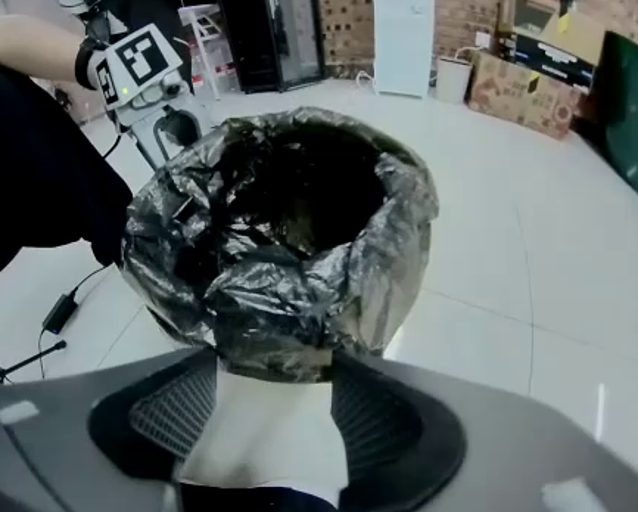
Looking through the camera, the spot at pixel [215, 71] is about 136.5 cm away.
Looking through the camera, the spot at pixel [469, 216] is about 56.6 cm away.
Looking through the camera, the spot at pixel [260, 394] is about 33.7 cm away.
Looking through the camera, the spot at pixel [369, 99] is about 111.6 cm away.
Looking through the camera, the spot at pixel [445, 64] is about 93.4 cm away.
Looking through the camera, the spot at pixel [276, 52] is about 111.4 cm away.
